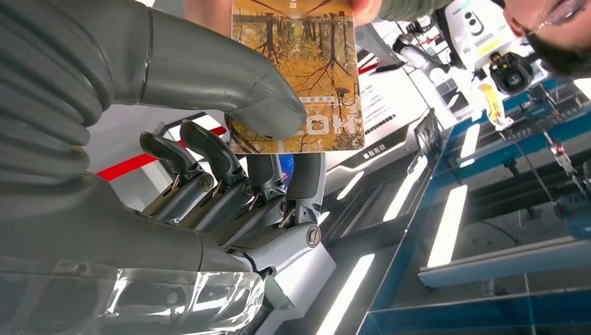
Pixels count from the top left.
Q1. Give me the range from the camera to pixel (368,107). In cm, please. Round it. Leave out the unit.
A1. 673

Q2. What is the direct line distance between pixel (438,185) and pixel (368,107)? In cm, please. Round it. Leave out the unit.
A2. 318

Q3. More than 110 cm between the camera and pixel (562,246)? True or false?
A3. true

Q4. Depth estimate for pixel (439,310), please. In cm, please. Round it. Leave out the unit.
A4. 209

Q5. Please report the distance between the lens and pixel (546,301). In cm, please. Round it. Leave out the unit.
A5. 176

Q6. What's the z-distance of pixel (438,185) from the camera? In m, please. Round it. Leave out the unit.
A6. 4.02

